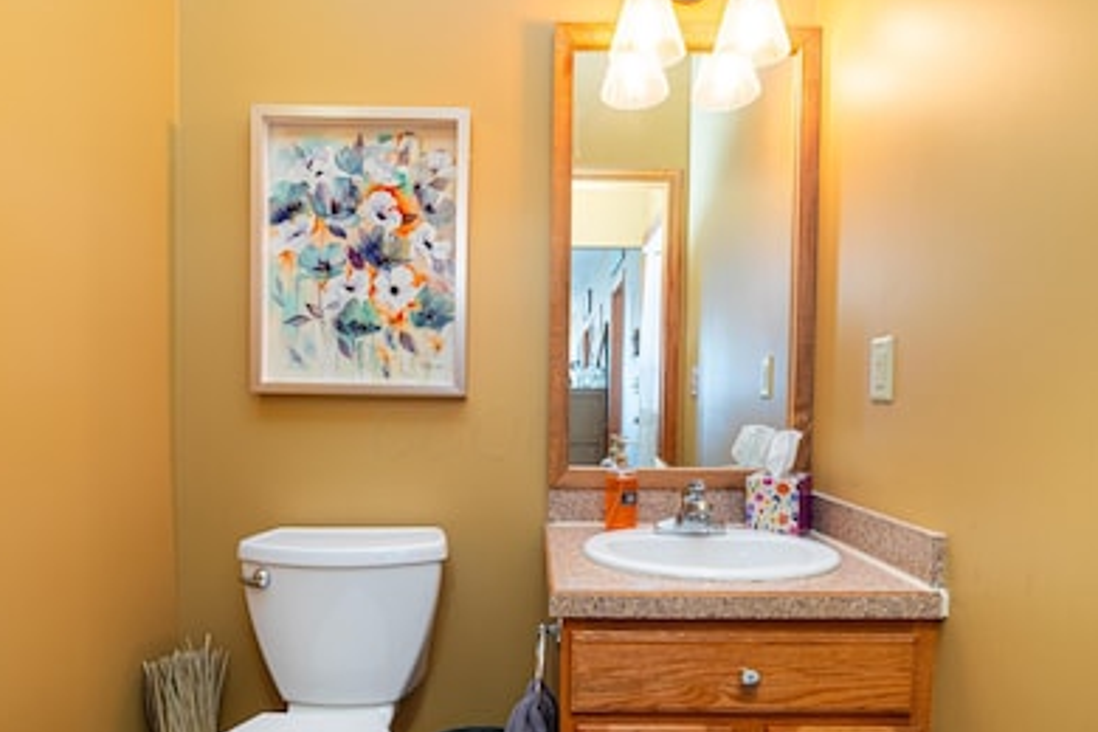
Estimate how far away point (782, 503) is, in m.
1.461
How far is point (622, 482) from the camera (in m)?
1.482
